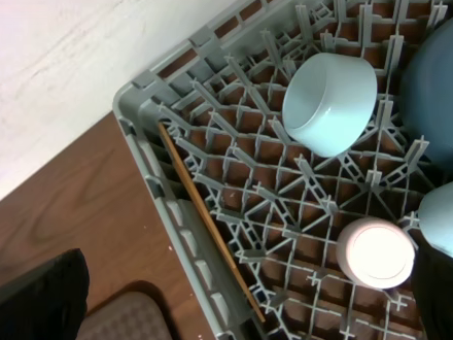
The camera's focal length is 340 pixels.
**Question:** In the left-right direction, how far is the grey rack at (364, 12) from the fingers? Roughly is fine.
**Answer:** Right by 14 centimetres.

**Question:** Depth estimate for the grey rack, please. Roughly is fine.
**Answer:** Approximately 38 centimetres.

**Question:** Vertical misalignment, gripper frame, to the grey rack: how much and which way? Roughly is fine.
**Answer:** Up by 6 centimetres.

